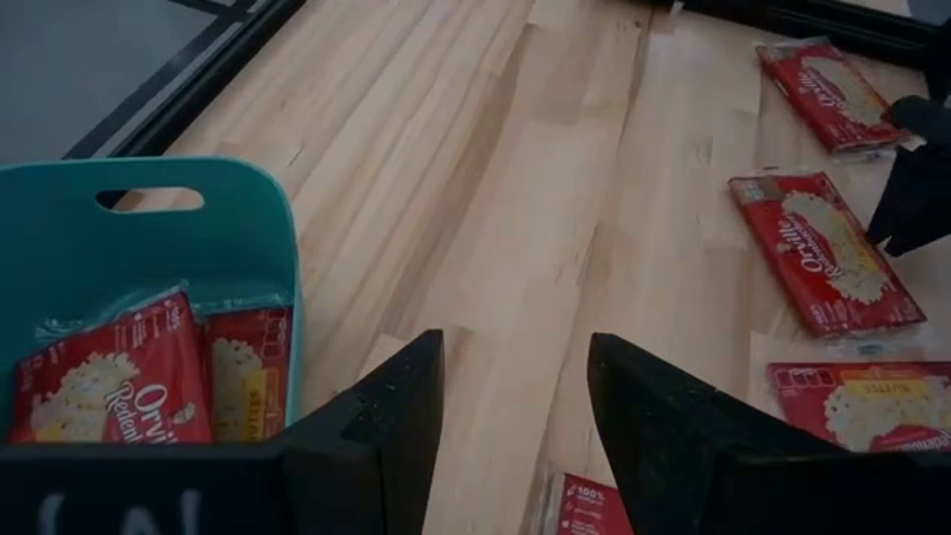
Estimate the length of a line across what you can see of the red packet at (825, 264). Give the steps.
True span ≈ 16.0 cm
Opposite edges: (763, 176), (872, 330)
Span in the image = √((872 - 763)² + (330 - 176)²) = 189 px
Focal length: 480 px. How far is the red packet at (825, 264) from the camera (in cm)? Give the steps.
Depth = focal length × true span / span in the image = 480 × 16.0 / 189 = 40.6 cm
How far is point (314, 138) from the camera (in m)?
0.447
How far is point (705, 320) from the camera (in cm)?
38.5
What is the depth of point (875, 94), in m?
0.535
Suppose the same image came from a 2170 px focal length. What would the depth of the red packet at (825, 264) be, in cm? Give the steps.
Depth = focal length × true span / span in the image = 2170 × 16.0 / 189 = 183.7 cm
